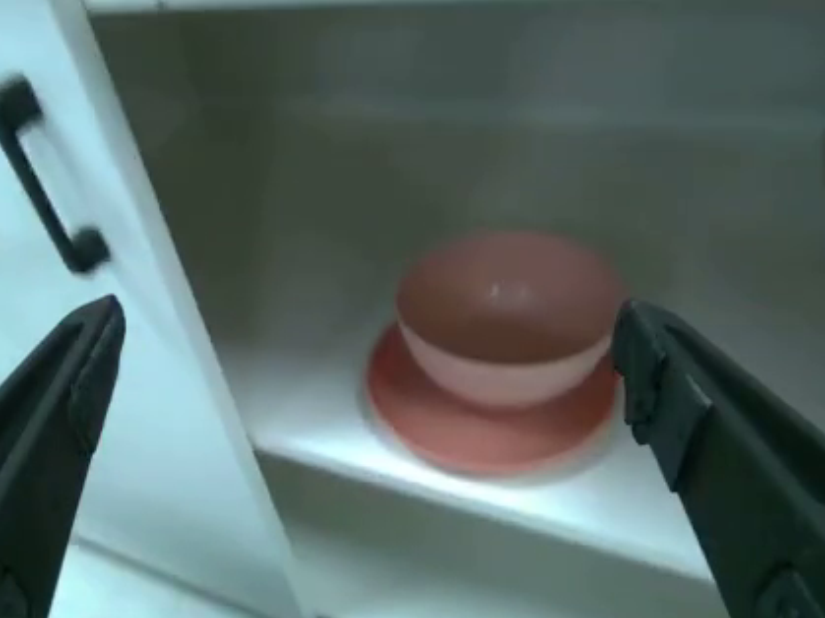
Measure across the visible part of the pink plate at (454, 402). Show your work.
True size ≈ 14.4 cm
Edges: (368, 389), (600, 426)
Size in pixels = √((600 − 368)² + (426 − 389)²) = 235 px
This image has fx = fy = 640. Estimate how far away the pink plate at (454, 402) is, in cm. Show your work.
Distance from the camera = focal length × true size ÷ size in pixels = 640 × 14.4 ÷ 235 = 39.2 cm
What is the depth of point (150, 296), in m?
0.35
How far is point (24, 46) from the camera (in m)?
0.27
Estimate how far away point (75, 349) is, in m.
0.10
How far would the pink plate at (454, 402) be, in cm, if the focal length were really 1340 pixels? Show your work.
Distance from the camera = focal length × true size ÷ size in pixels = 1340 × 14.4 ÷ 235 = 82.1 cm
